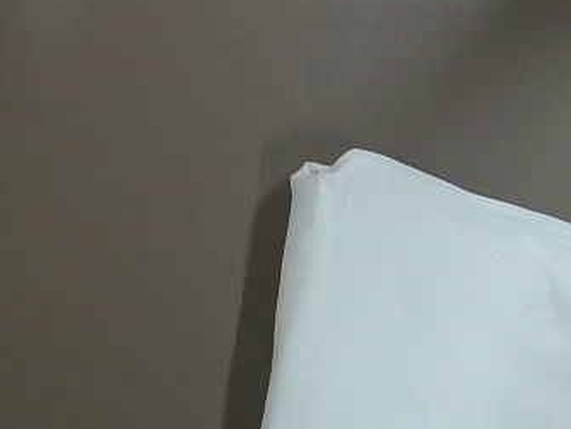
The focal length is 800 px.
The image puts the spot at pixel 407,14 at a depth of 17 inches.
The camera is separated from the spot at pixel 118,4 by 15 inches.
The vector from the spot at pixel 226,359 to the spot at pixel 407,14 has a length of 8 inches.
